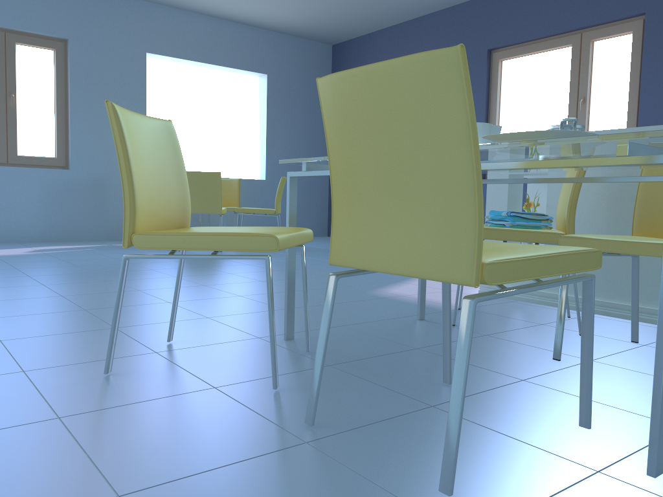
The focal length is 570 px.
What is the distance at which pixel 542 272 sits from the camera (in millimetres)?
1026

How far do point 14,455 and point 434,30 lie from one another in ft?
19.6

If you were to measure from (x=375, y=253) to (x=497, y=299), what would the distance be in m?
1.95

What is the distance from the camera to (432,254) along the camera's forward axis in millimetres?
954

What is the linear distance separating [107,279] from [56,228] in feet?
9.37

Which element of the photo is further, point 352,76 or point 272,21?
point 272,21

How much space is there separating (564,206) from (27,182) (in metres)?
4.98

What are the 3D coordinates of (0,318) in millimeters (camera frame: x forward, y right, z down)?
(2130, -1226, 258)

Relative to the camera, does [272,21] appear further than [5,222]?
Yes

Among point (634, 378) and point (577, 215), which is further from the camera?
point (577, 215)

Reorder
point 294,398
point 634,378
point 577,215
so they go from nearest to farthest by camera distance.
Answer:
point 294,398 → point 634,378 → point 577,215

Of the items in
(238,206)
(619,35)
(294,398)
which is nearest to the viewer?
(294,398)

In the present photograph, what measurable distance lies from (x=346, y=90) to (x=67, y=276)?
2738 mm

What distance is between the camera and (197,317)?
2.23 m

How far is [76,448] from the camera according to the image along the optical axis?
1048 millimetres

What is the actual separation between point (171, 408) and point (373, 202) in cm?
65

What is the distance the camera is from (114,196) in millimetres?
5951

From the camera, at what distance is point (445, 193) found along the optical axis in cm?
93

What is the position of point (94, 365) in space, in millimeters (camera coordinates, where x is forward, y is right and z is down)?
(1559, -644, 319)

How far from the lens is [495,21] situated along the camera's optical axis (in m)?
5.49

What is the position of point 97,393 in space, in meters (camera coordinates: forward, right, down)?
(1.34, -0.55, 0.34)

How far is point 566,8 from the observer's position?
16.1ft

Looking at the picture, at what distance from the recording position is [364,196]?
1.06 m
